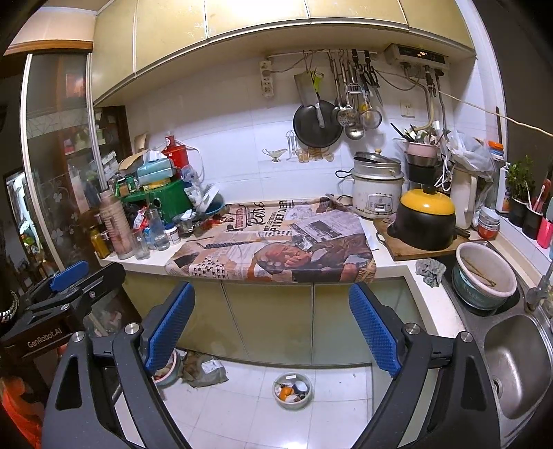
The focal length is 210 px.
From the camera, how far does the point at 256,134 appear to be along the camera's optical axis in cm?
99.3

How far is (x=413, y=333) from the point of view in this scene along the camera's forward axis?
0.219 ft

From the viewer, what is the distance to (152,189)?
92.8 centimetres

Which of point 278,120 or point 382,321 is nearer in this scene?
point 382,321

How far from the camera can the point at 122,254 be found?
80.9 cm

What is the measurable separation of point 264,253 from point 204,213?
454mm

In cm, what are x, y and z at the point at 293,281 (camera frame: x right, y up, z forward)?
(7.2, -16.7, 64.9)

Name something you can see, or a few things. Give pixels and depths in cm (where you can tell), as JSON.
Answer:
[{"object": "crumpled bag", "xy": [204, 371], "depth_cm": 94.5}, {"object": "yellow-lidded black pot", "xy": [427, 221], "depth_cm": 54.0}, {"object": "sink", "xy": [515, 366]}, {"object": "wooden board", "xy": [406, 254], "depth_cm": 56.8}]

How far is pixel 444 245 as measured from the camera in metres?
0.535

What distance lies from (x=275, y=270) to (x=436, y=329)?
1.599 feet

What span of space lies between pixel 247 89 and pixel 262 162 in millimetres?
391

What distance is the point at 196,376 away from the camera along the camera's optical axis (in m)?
0.913

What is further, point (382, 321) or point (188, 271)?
point (188, 271)

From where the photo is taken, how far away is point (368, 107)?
0.763 metres

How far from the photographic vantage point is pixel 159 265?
750 mm

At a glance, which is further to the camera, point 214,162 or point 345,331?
point 214,162

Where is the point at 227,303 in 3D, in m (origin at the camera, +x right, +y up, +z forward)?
(-0.170, -0.299, 0.790)

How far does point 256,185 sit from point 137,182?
657 millimetres
